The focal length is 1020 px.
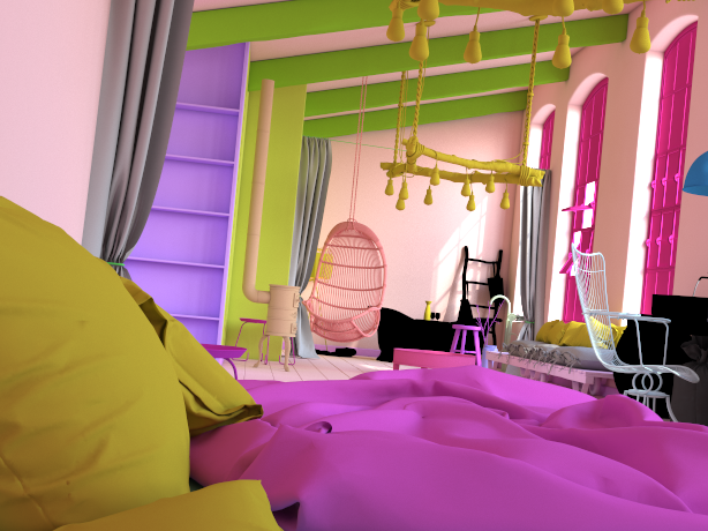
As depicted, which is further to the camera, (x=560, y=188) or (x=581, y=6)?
(x=560, y=188)

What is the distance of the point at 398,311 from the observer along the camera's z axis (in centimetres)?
1493

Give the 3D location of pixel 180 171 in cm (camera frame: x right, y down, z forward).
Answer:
(-158, -85, 951)

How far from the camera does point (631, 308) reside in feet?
33.8

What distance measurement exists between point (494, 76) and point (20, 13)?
10.3m

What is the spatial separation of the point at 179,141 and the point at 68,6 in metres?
5.74

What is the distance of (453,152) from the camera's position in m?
15.1

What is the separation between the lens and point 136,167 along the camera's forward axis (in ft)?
15.4

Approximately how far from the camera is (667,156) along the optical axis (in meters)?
10.1

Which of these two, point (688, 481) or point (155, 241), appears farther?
point (155, 241)

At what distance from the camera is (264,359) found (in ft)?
37.6

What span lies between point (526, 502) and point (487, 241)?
13.4 m

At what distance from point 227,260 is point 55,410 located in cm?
777

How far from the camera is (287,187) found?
37.9 feet

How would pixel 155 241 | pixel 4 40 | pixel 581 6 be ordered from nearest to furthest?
pixel 4 40 → pixel 581 6 → pixel 155 241

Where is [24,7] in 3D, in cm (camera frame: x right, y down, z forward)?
(-98, -77, 316)

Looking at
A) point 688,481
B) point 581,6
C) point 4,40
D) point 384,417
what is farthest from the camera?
point 581,6

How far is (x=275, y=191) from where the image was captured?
11.5 metres

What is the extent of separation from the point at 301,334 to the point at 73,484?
37.1 ft

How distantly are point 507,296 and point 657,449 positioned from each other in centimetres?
1299

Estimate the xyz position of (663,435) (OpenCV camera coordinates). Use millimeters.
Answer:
(657, 361, 2123)

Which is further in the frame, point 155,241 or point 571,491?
point 155,241

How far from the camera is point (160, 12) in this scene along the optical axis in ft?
15.6
